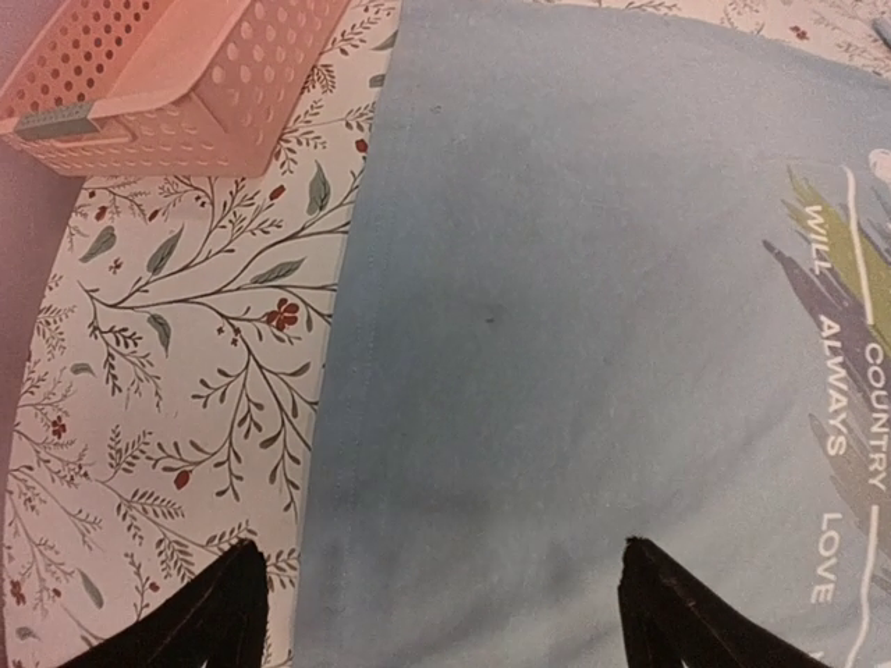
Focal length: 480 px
**Question:** How much left-right adjustment before the fingers are lined up with the blue cloth at column 582, row 340? No need to be exact.
**Answer:** 2 inches to the right

**Question:** Tool tip moves 5.6 inches along its heading. Still short of the blue cloth at column 582, row 340 afterwards? Yes or no?
**Answer:** no

